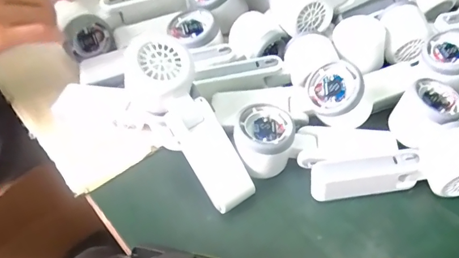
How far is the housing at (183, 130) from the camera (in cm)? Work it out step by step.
Endpoints: (138, 37), (225, 213)
Physical size ≈ 17.9 cm
Size in pixels = √((225 − 138)² + (213 − 37)²) = 196 px
Focal length ≈ 420 px
Depth = focal length × physical size ÷ size in pixels = 420 × 17.9 ÷ 196 = 38.4 cm
